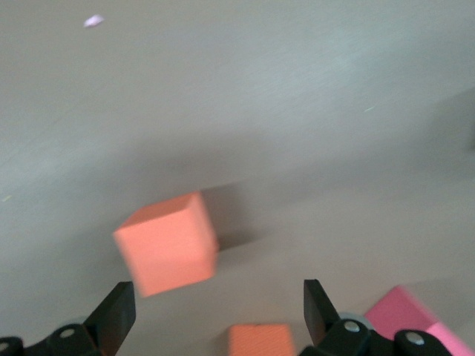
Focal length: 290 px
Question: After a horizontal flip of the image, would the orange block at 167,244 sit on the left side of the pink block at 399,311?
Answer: no

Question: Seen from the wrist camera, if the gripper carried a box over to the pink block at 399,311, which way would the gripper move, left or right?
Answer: right

